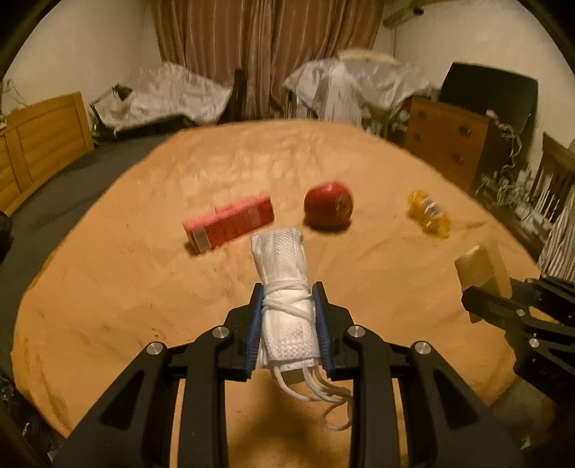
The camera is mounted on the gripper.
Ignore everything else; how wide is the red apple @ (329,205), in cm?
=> 7.5
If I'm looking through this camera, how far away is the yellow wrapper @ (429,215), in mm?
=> 320
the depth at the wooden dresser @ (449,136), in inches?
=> 39.5
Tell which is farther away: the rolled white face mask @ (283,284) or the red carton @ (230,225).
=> red carton
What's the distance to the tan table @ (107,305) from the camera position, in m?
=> 0.203
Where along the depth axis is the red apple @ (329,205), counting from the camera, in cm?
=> 30.3
